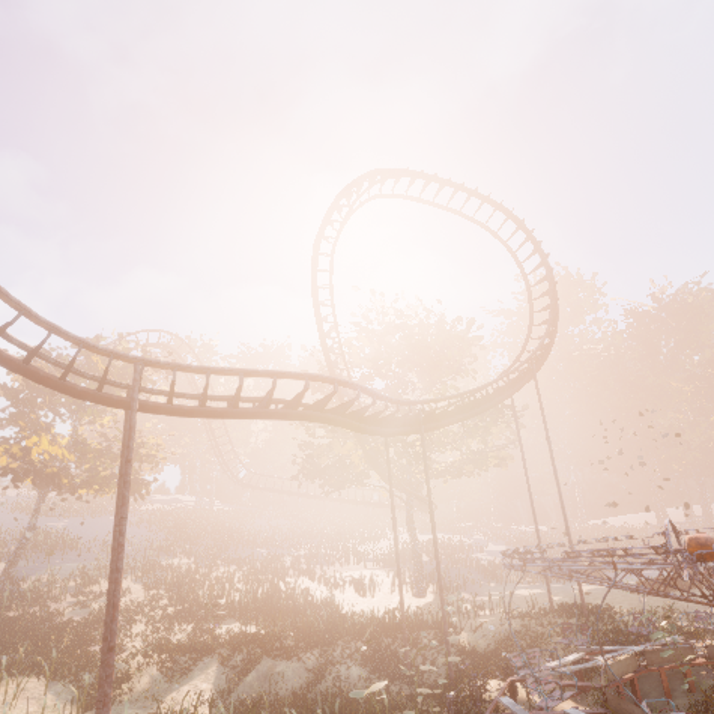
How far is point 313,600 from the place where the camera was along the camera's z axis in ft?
91.4

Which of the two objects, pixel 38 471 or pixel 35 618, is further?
pixel 38 471

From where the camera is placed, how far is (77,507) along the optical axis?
57.3 m

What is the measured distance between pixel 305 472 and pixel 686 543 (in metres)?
25.8

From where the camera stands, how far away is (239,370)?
45.4 ft

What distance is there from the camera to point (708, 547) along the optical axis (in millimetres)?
7485

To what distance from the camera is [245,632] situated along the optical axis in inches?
882

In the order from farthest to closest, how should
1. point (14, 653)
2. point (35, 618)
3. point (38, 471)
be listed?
1. point (38, 471)
2. point (35, 618)
3. point (14, 653)

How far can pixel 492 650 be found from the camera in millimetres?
19207

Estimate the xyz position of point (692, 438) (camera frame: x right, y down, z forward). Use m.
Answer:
(44.69, 10.96, 61.29)

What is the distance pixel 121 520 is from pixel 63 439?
92.6 ft

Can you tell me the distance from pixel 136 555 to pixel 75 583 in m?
9.44

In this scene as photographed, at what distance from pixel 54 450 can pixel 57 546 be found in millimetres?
17735

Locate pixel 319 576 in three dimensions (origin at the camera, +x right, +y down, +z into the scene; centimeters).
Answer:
(-250, 1542, 3340)

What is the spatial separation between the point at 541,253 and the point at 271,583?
25.9 meters

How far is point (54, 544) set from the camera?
38.5m

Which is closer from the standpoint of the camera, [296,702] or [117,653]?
[296,702]

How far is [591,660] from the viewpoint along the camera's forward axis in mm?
13932

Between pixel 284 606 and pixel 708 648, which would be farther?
pixel 284 606

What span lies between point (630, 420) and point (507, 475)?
19.5m

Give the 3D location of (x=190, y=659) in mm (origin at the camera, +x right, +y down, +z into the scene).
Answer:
(-6476, 11917, 18987)

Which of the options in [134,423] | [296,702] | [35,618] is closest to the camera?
[134,423]

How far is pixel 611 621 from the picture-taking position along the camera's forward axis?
18845mm
